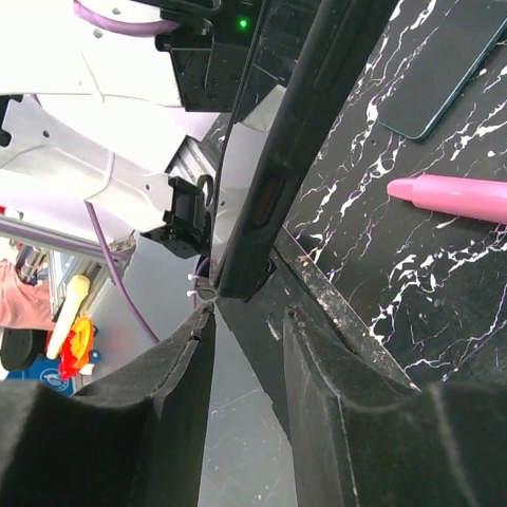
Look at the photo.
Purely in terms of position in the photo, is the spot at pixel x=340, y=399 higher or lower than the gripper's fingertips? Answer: The spot at pixel x=340, y=399 is lower in the photo.
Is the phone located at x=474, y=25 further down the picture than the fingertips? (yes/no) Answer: No.
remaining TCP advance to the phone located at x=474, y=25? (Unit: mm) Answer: The approach-axis offset between the TCP and the phone located at x=474, y=25 is 364 mm.
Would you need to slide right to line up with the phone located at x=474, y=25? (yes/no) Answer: yes
